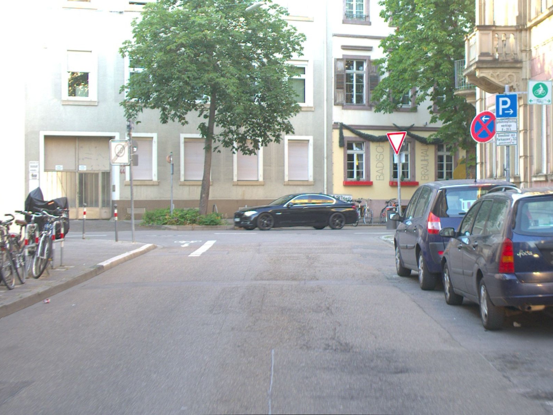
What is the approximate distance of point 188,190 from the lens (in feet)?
175

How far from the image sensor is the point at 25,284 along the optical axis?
1716cm

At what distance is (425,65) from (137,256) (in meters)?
25.2

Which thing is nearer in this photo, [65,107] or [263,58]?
[263,58]

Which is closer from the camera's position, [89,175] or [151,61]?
[151,61]

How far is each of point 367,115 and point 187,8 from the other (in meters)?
14.4

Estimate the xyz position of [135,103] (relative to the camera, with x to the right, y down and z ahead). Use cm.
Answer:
(-563, -412, 4727)

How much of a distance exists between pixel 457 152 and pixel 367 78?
594 centimetres

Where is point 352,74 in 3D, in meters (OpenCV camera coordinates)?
(3.59, -6.23, 56.02)

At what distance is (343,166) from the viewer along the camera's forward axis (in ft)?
184

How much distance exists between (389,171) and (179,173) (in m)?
10.5

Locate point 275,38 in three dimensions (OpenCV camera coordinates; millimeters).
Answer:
(-15, -6652, 47052)

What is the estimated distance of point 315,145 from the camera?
182ft

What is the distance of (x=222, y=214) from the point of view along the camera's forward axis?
155 feet

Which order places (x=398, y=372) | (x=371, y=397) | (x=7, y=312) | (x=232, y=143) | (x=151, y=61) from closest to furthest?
(x=371, y=397) → (x=398, y=372) → (x=7, y=312) → (x=151, y=61) → (x=232, y=143)

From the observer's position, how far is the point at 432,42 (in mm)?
48856

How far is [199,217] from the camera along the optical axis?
46.7 meters

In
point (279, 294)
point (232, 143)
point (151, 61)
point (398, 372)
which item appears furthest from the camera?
point (232, 143)

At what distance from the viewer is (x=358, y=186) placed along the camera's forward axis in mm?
56314

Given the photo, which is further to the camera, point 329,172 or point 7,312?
point 329,172

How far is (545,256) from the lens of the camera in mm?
11989

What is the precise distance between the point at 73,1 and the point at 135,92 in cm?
471

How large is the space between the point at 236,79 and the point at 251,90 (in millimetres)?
1335
